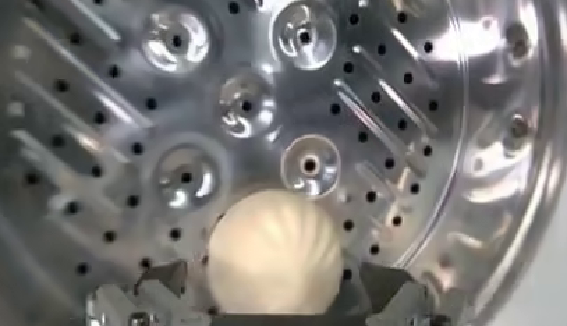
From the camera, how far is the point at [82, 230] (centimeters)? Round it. I'd estimate 23 cm.
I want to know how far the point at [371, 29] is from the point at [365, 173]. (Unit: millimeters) I'd say 82 mm.
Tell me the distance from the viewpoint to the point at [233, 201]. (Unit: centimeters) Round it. It's 25 cm away.
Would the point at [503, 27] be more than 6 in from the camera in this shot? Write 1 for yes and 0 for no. 1
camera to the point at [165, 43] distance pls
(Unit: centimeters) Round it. The point at [165, 43] sits about 23 cm away.
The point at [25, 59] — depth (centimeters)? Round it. Maybe 21 cm.
